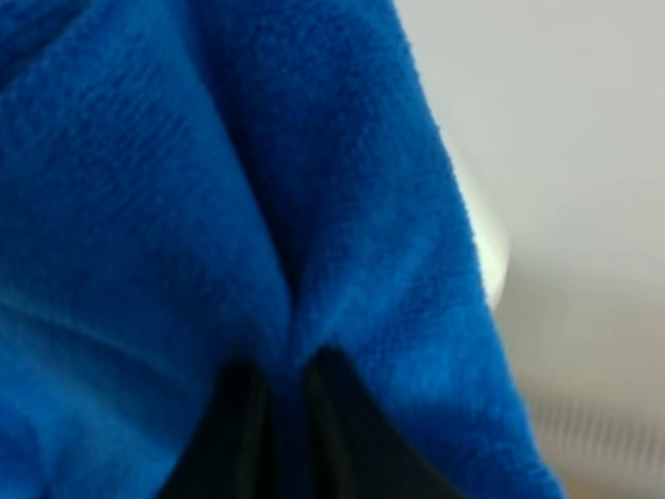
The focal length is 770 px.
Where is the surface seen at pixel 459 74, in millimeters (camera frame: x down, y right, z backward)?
(-90, 65, -397)

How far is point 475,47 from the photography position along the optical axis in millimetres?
388

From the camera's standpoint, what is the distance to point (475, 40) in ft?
1.27

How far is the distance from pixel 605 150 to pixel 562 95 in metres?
0.04

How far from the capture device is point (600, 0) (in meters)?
0.36

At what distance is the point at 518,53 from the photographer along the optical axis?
399 mm

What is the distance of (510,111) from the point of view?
0.42 m

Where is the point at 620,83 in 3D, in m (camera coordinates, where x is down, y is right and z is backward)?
(-0.084, 0.146, -0.398)

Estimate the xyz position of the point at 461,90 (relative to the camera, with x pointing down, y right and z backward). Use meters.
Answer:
(-0.083, 0.067, -0.405)

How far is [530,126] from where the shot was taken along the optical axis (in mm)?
425

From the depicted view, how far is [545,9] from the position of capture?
382 millimetres

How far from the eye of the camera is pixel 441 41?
0.38 metres

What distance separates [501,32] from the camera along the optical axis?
0.39 m

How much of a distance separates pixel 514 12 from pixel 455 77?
0.04 meters
